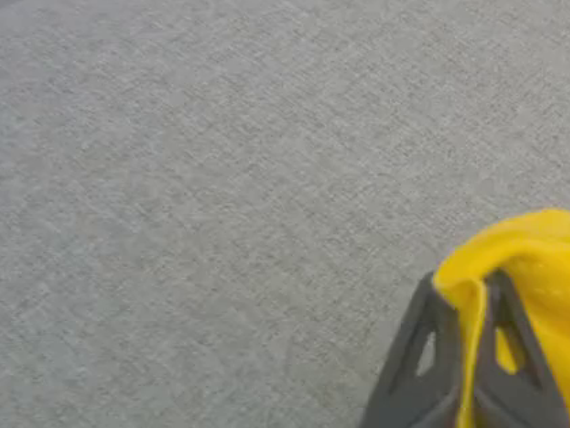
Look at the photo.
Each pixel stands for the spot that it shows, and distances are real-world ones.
Quick check: how far is pixel 29,157 from pixel 196,199?

About 0.053m.

Tell me how far into the scene pixel 351,278 sits, measured from the camera.

0.195m.

Pixel 182,94: less than 0.4m from camera?

yes

Distance of pixel 196,199 from the lens?

Maybe 0.212m.

